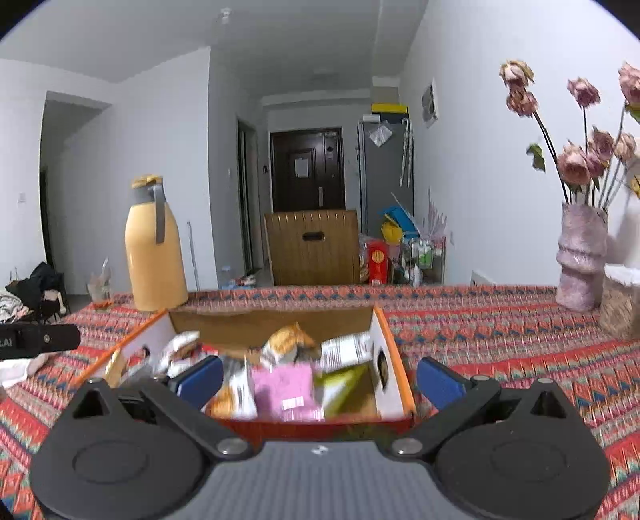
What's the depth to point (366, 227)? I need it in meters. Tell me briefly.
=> About 3.02 metres from the camera.
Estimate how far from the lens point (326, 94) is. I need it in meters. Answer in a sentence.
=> I'd say 3.86 metres.
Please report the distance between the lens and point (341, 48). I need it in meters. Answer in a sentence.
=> I'd estimate 2.50 metres.
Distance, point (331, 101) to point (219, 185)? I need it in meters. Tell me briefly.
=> Around 2.51 metres, point to point.
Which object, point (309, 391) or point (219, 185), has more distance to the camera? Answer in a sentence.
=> Point (219, 185) is farther.
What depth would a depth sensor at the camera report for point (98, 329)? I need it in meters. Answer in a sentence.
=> It's roughly 0.51 metres from the lens.
